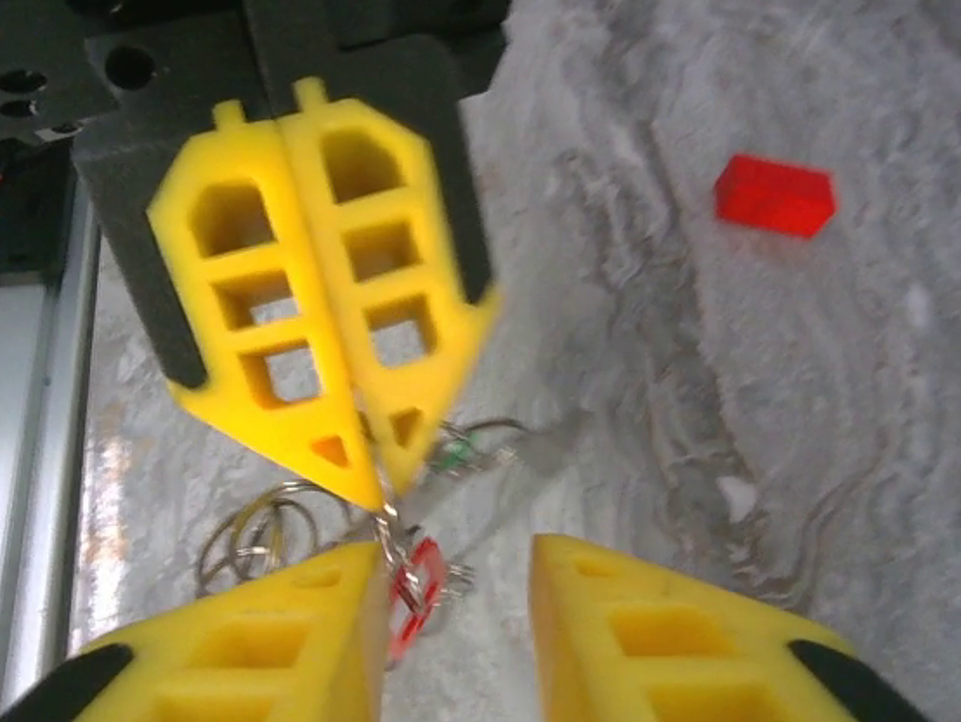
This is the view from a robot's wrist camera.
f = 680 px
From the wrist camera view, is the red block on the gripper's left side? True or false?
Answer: False
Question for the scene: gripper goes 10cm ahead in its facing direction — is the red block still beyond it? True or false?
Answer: True
